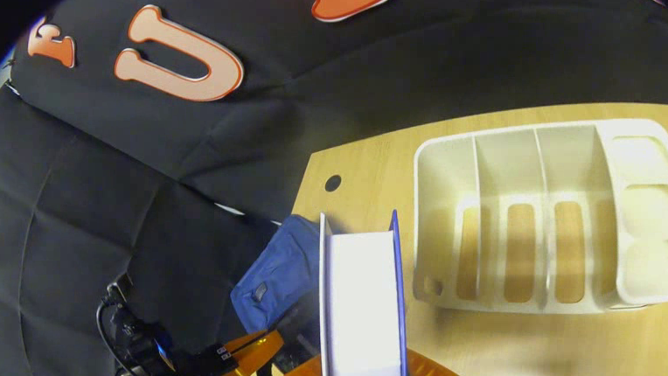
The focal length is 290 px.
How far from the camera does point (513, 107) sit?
0.482 meters

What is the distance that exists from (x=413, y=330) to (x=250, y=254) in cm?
83.6

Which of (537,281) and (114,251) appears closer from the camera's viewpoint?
(537,281)

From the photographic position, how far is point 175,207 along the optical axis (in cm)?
88.4

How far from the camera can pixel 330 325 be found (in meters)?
0.109

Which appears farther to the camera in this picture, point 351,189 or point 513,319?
point 351,189

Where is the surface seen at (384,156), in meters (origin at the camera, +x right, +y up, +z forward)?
(0.121, 0.088, 0.680)

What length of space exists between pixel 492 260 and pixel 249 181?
76.9cm

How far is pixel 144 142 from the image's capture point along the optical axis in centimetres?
69.0

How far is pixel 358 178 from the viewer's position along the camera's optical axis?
27.69 inches

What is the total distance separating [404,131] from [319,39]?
36.7 centimetres

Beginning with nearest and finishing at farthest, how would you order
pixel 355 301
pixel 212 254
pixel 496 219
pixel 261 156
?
pixel 355 301, pixel 496 219, pixel 261 156, pixel 212 254

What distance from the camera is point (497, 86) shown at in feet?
1.392

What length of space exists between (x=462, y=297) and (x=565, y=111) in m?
0.486

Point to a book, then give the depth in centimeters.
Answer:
(363,330), 10.5 centimeters

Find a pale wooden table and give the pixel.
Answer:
(581, 365)

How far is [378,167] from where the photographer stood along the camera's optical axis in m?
0.677

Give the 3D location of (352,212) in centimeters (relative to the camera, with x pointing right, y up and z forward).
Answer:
(4.4, -6.6, 65.8)

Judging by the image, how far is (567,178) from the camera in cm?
31.6
